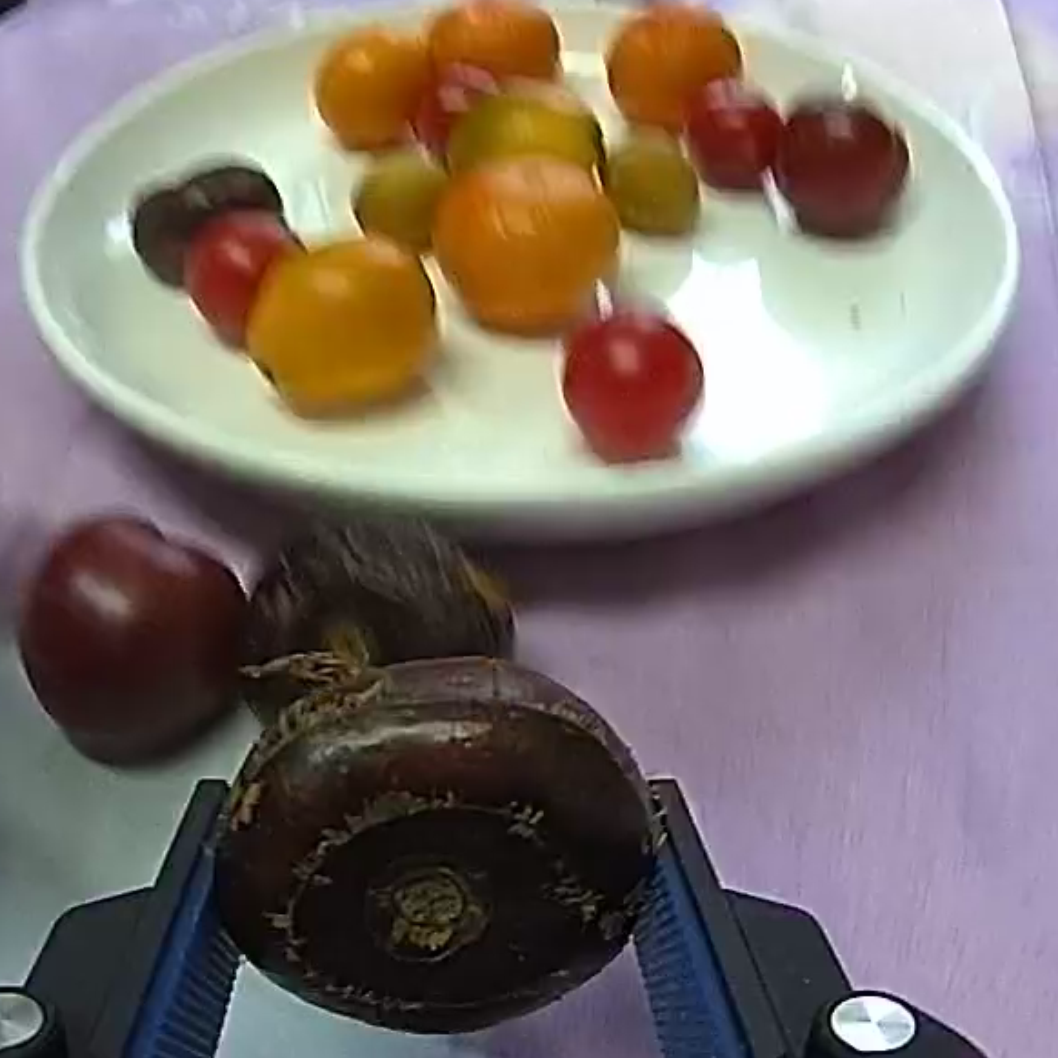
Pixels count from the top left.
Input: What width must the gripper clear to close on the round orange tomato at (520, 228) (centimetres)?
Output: Around 4.3 cm, I'd say.
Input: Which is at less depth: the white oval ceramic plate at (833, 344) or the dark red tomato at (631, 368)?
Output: The dark red tomato, I think.
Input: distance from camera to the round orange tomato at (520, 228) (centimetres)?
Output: That's 25.0 cm.
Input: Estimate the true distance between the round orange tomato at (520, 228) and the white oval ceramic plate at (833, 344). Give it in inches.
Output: Looks like 3.2 in.
